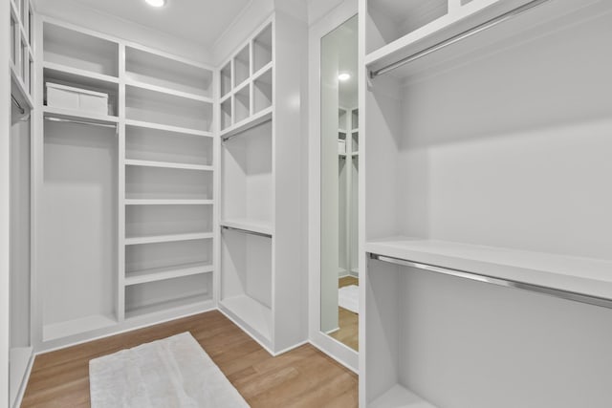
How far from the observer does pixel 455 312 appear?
4.74 ft

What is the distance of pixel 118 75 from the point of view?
8.05ft

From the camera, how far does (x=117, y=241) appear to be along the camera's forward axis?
8.38 feet

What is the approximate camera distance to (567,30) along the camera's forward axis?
1092 millimetres

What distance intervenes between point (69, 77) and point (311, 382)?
304cm

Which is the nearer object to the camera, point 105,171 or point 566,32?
point 566,32

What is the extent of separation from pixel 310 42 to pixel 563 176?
1.90 metres

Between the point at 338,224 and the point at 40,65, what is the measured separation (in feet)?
8.27

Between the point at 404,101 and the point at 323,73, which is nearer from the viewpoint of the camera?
the point at 404,101

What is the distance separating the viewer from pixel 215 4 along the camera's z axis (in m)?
2.25

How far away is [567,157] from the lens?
3.62 ft

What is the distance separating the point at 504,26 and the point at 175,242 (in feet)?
9.92

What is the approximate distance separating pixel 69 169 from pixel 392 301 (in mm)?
2809

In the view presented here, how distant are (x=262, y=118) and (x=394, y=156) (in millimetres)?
1168

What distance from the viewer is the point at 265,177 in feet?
9.12

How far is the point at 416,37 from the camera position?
48.1 inches

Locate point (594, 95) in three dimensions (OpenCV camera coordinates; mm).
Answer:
(1064, -402, 1043)

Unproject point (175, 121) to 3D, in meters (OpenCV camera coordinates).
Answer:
(-1.36, -0.86, 2.95)

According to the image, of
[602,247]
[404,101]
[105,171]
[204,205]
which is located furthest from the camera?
[204,205]

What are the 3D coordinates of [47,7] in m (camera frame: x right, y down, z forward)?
(-1.95, -1.48, 2.13)

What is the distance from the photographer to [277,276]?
2141mm

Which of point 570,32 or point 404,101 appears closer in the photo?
point 570,32

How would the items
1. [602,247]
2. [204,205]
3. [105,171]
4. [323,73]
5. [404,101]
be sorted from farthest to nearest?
[204,205] → [105,171] → [323,73] → [404,101] → [602,247]
